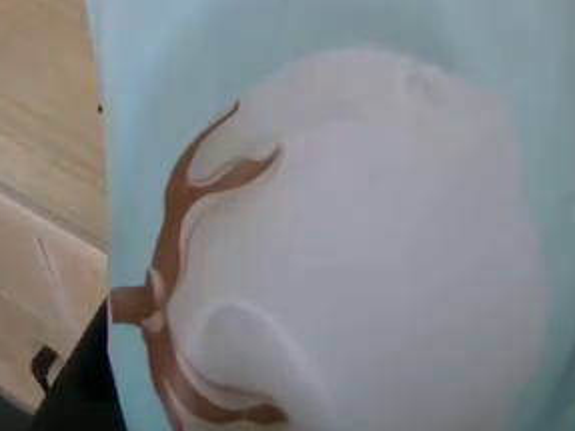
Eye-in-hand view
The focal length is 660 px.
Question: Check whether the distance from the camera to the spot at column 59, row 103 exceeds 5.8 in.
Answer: yep

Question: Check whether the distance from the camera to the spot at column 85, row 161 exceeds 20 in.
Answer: nope

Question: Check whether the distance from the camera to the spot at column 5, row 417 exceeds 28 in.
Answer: yep

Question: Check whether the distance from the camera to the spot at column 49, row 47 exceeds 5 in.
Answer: yep

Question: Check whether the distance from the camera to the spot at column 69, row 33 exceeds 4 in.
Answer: yep

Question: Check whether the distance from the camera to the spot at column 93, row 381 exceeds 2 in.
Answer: yep

